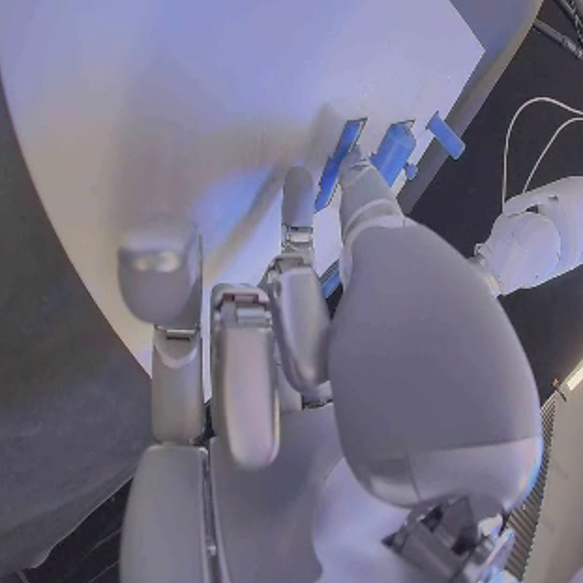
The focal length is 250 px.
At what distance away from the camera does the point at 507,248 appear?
24.7cm

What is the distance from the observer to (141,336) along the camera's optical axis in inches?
4.75

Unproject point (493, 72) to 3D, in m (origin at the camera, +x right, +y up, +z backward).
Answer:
(0.378, 0.337, -0.302)

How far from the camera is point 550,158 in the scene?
38.8 centimetres

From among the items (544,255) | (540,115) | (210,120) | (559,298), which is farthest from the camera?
(559,298)

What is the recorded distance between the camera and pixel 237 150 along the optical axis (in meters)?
0.09

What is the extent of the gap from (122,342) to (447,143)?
0.28 m

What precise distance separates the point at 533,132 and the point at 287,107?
2.422 ft

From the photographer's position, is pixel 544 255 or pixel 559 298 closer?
pixel 544 255

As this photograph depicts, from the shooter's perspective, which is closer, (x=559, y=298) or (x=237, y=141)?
(x=237, y=141)

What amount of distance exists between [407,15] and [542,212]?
321 millimetres

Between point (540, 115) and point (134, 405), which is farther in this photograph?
point (540, 115)

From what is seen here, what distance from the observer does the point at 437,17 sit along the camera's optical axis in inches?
3.81

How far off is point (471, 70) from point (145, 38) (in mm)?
329

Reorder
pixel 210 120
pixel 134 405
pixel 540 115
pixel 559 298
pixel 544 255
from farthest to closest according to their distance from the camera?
1. pixel 559 298
2. pixel 540 115
3. pixel 544 255
4. pixel 134 405
5. pixel 210 120

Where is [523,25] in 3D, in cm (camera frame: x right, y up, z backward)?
(42.1, 40.1, -22.4)

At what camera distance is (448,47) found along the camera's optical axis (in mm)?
130

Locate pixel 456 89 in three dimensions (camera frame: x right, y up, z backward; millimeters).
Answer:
(181, 183, -205)

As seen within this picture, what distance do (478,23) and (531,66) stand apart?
1.769 feet

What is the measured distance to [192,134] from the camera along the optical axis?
0.07 m

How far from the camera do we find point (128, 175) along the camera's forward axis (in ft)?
0.21

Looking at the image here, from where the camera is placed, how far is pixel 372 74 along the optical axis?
104mm

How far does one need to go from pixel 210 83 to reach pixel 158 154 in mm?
23
